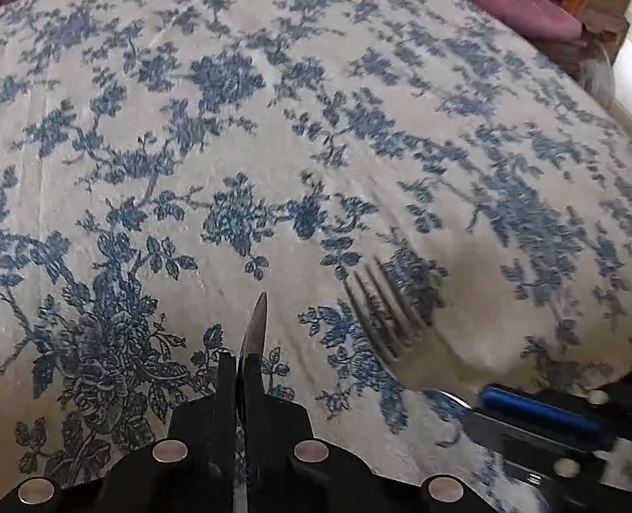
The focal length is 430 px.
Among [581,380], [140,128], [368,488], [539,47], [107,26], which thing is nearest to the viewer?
[368,488]

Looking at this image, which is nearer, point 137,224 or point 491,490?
point 491,490

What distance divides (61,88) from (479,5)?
79.3 cm

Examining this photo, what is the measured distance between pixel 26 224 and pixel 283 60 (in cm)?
20.6

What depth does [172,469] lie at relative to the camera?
0.230ft

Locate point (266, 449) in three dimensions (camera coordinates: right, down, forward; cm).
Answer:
(-0.9, 4.0, 8.2)

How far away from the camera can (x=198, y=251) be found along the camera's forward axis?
0.184 metres

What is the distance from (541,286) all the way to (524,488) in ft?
0.336

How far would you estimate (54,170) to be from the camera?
200 mm

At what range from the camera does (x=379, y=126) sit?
25.5 centimetres

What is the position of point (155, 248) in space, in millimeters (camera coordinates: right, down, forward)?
(-71, -4, 182)

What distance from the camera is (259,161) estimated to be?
0.726ft

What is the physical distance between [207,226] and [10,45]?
29.3 cm

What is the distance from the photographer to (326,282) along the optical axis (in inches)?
7.30

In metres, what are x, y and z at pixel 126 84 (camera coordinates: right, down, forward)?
(-0.122, -0.117, 0.250)

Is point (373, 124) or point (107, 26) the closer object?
point (373, 124)

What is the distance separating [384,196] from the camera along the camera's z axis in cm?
22.1

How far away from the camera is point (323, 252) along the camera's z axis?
7.65 inches

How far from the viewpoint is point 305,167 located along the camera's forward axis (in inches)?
8.81

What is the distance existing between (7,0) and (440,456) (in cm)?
98.7

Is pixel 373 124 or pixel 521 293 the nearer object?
pixel 521 293

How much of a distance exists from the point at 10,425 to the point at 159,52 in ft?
0.874

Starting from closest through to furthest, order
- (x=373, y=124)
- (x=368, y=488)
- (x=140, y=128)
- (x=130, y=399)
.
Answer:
(x=368, y=488) → (x=130, y=399) → (x=140, y=128) → (x=373, y=124)
